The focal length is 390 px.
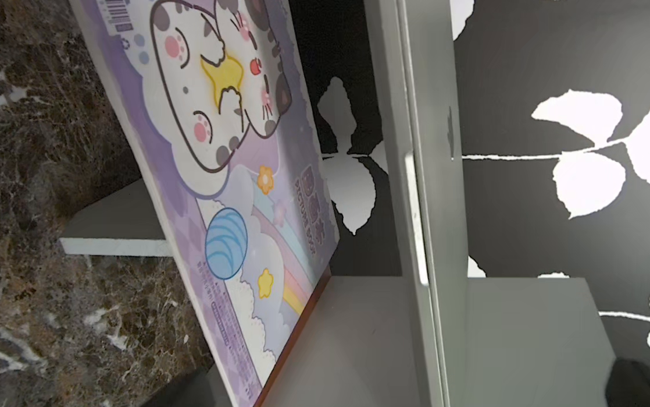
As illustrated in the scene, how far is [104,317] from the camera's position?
33.6cm

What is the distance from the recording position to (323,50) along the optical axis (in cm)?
47.6

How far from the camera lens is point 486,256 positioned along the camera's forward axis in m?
0.495

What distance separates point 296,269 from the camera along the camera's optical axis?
0.332m

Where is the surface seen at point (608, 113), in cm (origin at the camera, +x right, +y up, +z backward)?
(31.6, 9.3, -38.0)

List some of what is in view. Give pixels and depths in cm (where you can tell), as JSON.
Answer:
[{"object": "thin laptop", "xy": [425, 190]}, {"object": "cartoon-cat spiral notebook", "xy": [213, 80], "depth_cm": 24.7}]

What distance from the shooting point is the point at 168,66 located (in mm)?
215

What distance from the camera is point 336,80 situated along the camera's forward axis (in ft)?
1.588

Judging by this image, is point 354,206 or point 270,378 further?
point 354,206

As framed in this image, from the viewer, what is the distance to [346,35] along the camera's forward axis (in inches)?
18.07

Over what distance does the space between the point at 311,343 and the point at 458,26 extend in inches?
13.34

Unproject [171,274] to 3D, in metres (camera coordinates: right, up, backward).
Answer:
(-0.133, -0.057, -0.393)

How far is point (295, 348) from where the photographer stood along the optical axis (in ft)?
1.097

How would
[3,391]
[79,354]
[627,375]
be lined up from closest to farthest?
[627,375] < [3,391] < [79,354]

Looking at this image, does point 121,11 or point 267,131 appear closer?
point 121,11

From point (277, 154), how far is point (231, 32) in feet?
0.282

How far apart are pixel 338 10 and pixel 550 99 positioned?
26.7 centimetres

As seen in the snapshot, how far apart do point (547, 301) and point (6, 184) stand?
0.383 m
